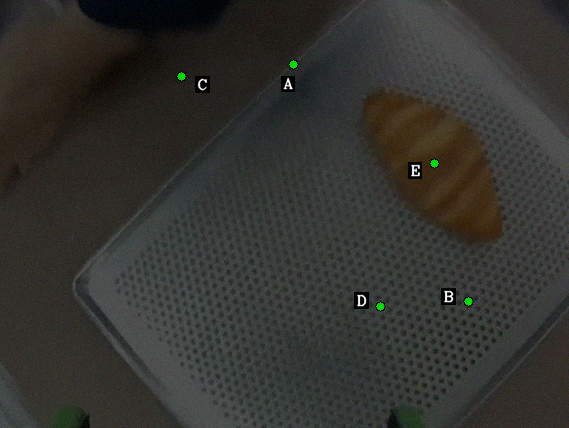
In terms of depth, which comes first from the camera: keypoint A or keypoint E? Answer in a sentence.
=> Keypoint E is closest.
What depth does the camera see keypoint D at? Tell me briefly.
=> Estimated at 0.410 m.
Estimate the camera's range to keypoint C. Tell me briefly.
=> Close to 0.457 m.
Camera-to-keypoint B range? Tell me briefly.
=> 0.402 m from the camera.
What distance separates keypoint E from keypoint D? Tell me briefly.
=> Around 0.121 m.
